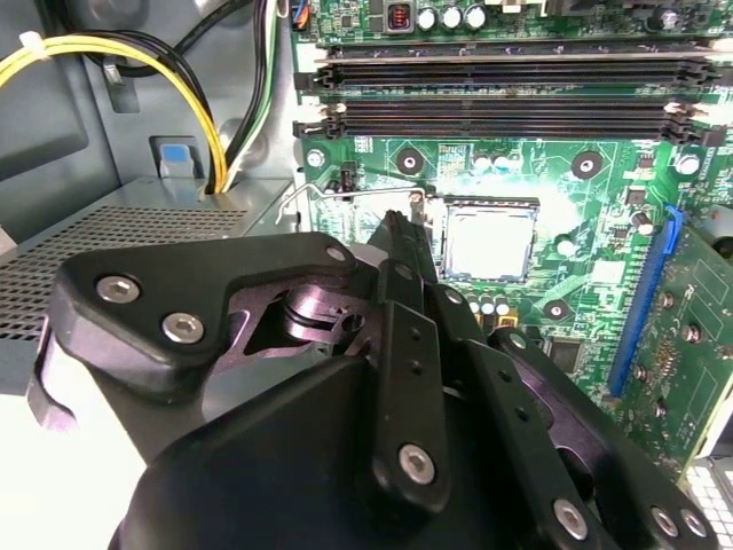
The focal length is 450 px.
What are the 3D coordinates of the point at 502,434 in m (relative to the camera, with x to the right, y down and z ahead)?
(0.024, 0.028, 0.078)

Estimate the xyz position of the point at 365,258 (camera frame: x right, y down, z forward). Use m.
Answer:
(0.000, -0.004, 0.132)

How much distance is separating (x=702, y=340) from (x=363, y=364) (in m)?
0.146

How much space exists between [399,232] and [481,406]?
7.7 centimetres

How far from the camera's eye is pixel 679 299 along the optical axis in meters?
0.181

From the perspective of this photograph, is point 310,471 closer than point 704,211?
Yes

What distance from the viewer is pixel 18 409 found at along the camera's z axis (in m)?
0.105

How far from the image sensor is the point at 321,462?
0.065m

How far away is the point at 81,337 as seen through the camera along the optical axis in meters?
0.066

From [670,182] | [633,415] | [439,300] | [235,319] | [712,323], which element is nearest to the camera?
[235,319]

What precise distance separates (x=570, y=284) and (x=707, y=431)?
8.1 centimetres

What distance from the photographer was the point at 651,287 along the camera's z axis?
7.96 inches

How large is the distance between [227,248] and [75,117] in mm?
175

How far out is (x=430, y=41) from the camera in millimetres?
173

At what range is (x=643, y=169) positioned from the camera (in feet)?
0.617

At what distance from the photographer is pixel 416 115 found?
0.189 metres

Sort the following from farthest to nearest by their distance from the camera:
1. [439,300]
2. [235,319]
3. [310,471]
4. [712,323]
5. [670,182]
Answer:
[670,182]
[712,323]
[439,300]
[235,319]
[310,471]

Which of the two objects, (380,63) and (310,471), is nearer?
(310,471)

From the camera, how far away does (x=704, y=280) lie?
0.165m

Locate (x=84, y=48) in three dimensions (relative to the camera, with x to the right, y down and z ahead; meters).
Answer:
(-0.088, -0.070, 0.140)

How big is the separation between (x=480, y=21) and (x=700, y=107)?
0.085 metres

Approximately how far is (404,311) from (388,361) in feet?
0.066

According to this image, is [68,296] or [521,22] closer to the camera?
[68,296]
